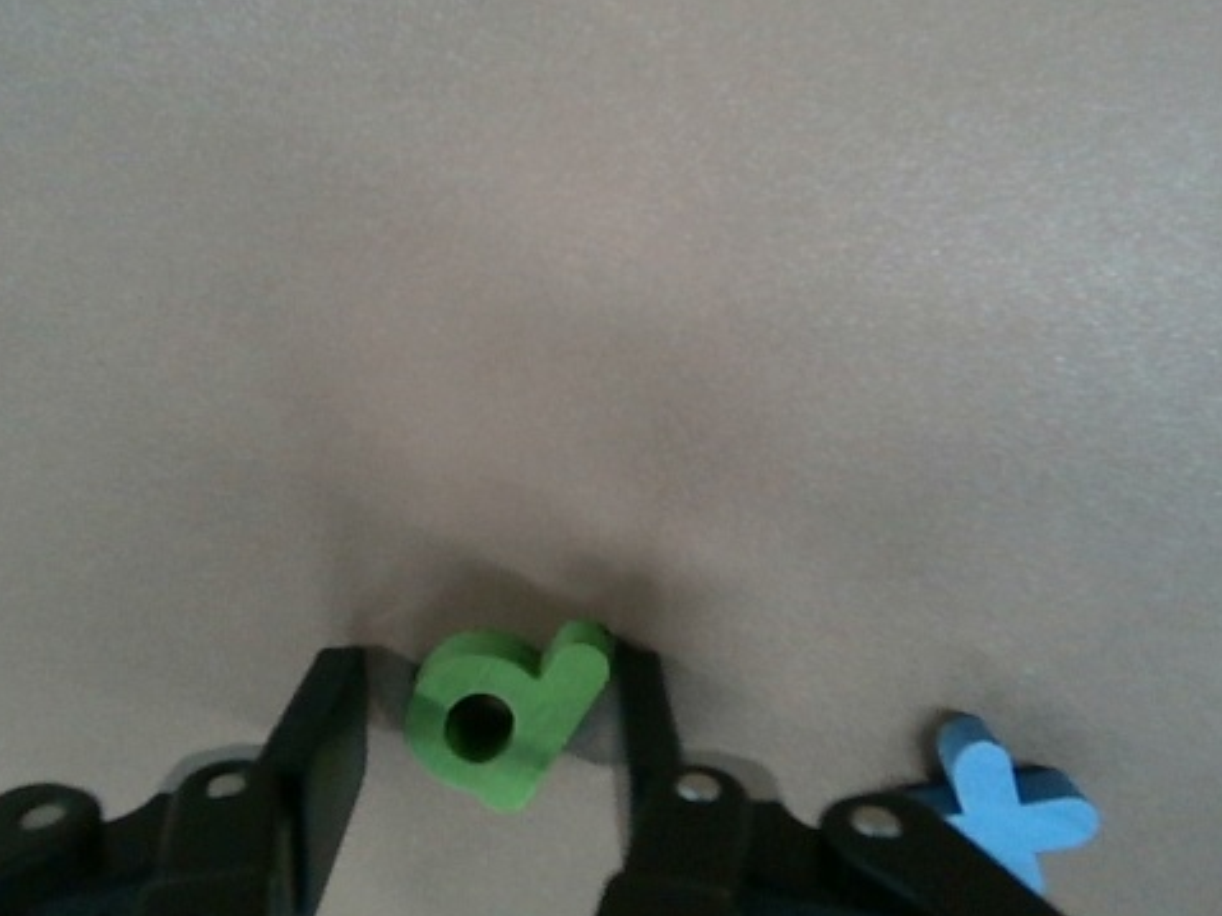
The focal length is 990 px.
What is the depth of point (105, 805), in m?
0.16
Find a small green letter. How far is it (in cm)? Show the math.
Pixel: (498, 708)
Opposite edges: (439, 648), (571, 736)
Size in the image = √((571 - 439)² + (736 - 648)²) = 159 px
Physical size ≈ 2.3 cm
Depth = focal length · physical size / size in the image = 990 · 2.3 / 159 = 14.3 cm
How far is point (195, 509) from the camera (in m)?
0.15
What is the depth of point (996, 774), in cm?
14.4
